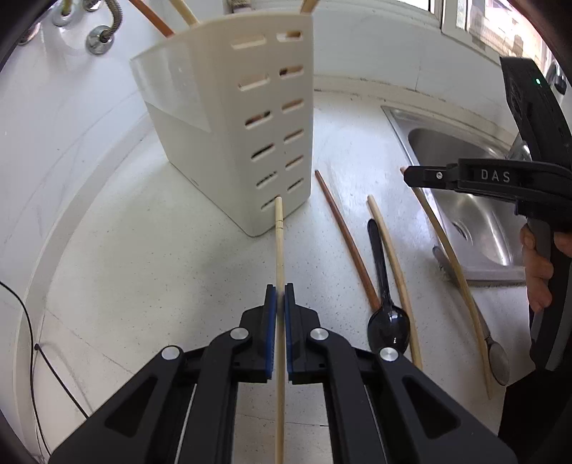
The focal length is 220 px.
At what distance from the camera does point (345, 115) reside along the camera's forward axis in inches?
12.94

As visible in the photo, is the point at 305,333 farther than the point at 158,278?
No

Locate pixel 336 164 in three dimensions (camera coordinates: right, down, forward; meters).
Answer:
(0.064, -0.089, 0.247)

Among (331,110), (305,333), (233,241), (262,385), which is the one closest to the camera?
(305,333)

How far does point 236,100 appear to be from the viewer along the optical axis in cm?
9.3

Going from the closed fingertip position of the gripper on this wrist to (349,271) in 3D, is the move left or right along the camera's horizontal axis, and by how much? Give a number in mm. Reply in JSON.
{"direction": "right", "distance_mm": 53}

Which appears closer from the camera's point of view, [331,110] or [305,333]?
[305,333]

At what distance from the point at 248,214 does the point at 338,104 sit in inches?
13.28

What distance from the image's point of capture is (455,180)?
0.341ft

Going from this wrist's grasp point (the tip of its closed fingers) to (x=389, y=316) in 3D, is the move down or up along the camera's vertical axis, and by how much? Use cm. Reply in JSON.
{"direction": "down", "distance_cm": 1.9}

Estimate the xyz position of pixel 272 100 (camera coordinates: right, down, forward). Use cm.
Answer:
(-0.6, -7.9, 10.7)

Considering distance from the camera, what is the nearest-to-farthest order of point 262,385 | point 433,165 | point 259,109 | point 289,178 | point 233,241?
point 259,109
point 262,385
point 289,178
point 233,241
point 433,165

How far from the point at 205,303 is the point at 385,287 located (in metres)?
0.143

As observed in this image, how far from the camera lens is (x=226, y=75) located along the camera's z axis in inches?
3.13

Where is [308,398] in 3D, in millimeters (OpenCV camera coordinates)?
(17, 107, 119)

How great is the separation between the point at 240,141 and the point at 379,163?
20.3 cm

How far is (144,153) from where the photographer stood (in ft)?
0.997

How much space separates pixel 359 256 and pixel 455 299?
0.103 metres

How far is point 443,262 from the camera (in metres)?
0.164

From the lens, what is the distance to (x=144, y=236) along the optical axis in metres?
0.203

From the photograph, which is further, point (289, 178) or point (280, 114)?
point (289, 178)

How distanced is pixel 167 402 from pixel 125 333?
0.152 m

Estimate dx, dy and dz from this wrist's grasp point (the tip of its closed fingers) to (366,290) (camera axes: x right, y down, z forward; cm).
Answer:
(6.5, 0.5, 2.9)

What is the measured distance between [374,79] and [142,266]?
55.2 centimetres

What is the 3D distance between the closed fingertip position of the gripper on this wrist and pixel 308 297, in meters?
0.037

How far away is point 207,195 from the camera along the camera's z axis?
8.35 inches

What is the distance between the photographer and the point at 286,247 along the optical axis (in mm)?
187
